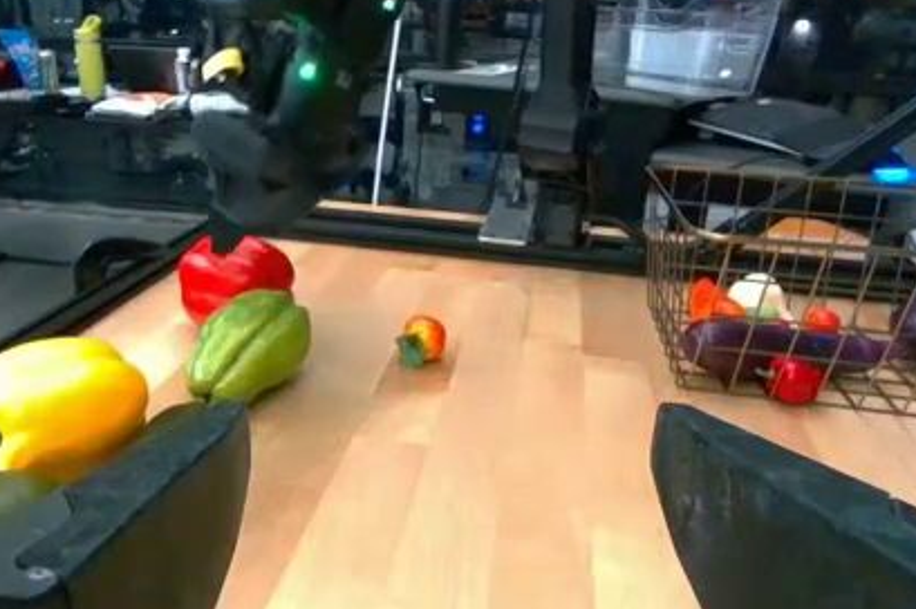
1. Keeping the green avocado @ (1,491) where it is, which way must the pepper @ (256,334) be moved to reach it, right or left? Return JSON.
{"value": "left"}
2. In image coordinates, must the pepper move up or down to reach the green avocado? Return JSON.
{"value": "down"}
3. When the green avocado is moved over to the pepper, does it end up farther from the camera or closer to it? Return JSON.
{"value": "farther"}
